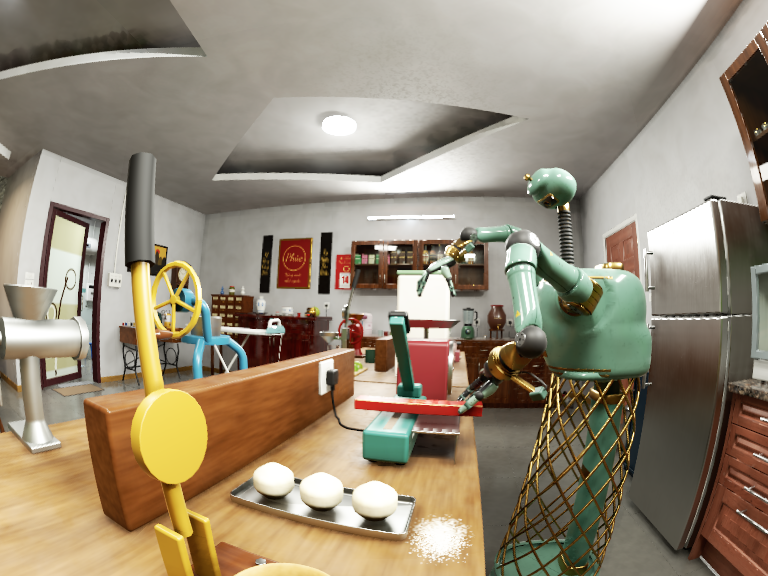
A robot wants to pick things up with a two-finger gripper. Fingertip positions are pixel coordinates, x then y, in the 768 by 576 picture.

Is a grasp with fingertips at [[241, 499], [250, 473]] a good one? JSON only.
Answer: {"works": false, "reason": "slips"}

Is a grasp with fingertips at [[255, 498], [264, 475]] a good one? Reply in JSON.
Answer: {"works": true}

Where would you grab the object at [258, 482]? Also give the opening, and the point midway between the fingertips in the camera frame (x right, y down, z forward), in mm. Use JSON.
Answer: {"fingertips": [[244, 483], [303, 485]], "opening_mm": 86, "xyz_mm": [-156, 280, 420]}

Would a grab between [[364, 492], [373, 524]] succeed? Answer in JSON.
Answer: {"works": true}

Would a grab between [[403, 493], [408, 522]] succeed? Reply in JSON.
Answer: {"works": false, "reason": "slips"}

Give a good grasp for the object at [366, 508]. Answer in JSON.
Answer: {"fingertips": [[340, 505], [407, 504]]}

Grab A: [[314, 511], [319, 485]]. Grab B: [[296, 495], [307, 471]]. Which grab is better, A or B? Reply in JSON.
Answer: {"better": "A", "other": "finger_hits_object"}

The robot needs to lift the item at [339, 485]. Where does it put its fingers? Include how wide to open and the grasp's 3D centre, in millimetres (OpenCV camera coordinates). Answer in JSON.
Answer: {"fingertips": [[292, 498], [350, 496]], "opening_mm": 79, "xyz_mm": [-83, 281, 398]}

